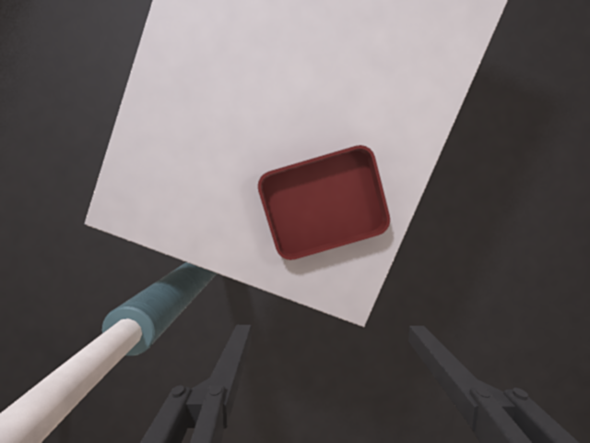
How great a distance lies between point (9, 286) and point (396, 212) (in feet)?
5.29

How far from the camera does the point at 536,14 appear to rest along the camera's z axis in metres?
1.02

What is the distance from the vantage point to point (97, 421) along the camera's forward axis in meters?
1.19

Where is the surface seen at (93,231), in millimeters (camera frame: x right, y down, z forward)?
(-870, 42, 1090)

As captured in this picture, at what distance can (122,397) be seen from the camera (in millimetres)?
1177

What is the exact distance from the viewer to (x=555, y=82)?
105.6 cm

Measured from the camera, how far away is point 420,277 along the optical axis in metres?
1.14

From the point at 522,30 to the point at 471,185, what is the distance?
64.7cm

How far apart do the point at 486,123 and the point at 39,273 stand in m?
2.04

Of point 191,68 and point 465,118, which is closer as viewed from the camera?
point 191,68

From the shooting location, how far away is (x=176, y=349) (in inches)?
45.51

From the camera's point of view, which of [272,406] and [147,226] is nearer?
[147,226]

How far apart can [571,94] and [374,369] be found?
57.64 inches

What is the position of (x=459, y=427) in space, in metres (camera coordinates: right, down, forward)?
(0.799, 1.001, 1.225)

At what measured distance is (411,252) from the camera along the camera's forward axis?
1.12 m

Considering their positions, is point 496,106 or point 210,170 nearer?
point 210,170

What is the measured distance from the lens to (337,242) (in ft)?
1.40

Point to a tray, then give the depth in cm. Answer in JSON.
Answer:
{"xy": [324, 202], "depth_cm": 43.0}
